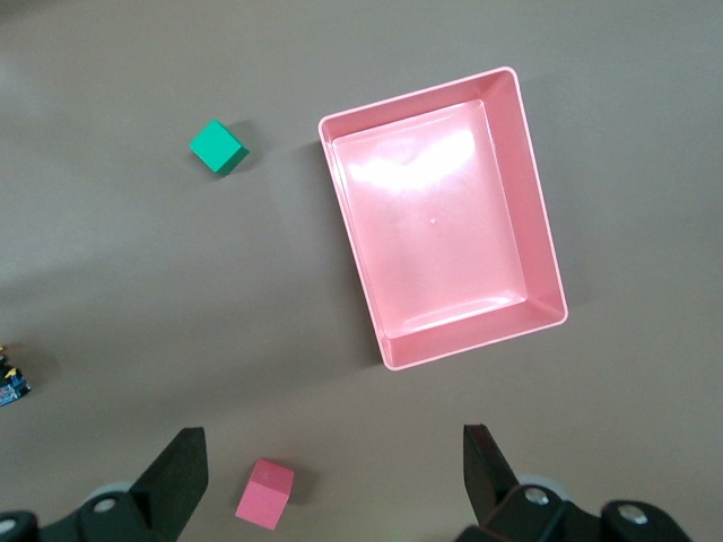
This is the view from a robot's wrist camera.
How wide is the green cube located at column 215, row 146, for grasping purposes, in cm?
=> About 5.9 centimetres across.
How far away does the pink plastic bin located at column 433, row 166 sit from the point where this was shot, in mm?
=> Depth: 612 millimetres.
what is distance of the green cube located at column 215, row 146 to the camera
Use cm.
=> The camera is 55.8 centimetres from the green cube located at column 215, row 146.
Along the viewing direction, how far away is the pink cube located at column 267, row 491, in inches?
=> It's about 24.3 inches away.
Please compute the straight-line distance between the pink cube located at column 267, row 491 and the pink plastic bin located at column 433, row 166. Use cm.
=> Somewhere around 51.6 centimetres.
